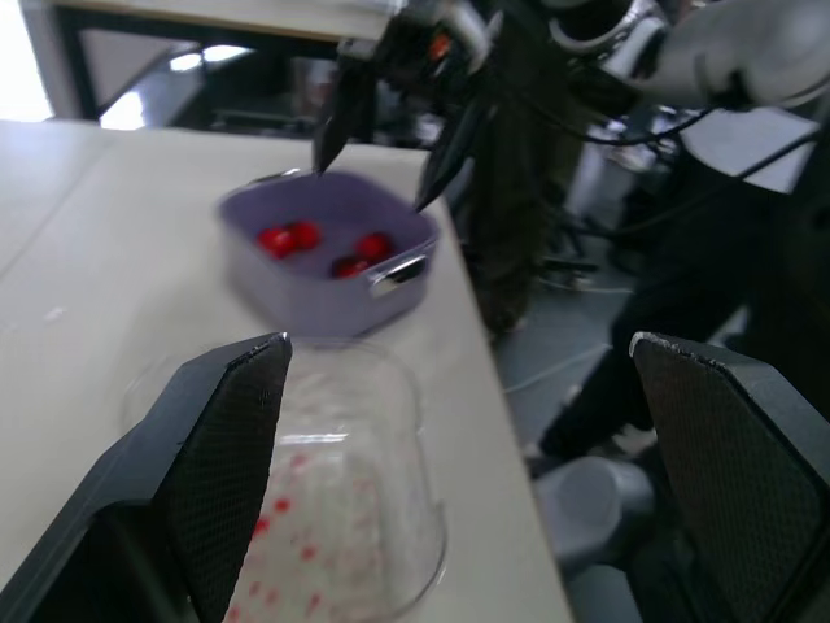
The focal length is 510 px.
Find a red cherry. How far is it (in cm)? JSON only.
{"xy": [278, 240], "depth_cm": 44.4}
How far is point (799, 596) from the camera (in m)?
0.06
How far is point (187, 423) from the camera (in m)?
0.06
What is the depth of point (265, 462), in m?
0.09
